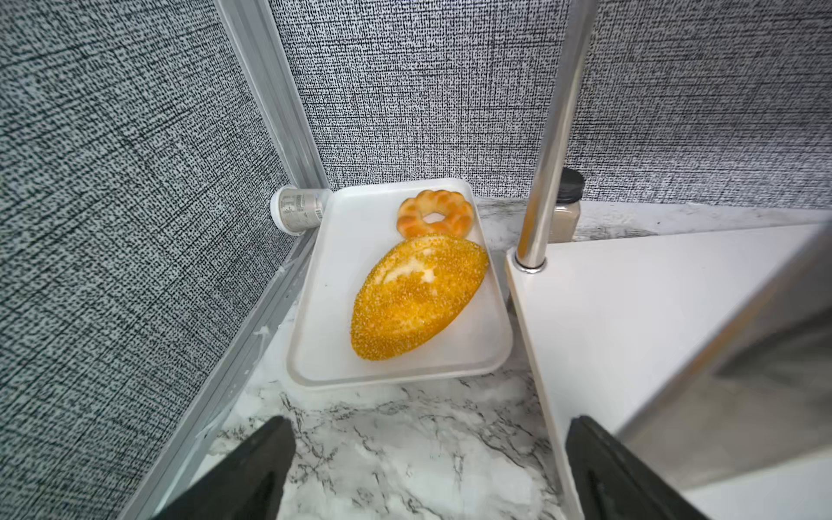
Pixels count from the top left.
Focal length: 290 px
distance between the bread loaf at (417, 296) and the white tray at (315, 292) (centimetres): 13.9
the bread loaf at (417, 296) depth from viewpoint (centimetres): 26.4
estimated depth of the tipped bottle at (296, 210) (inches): 16.4
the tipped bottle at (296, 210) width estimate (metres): 0.075
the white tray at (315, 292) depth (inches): 13.2
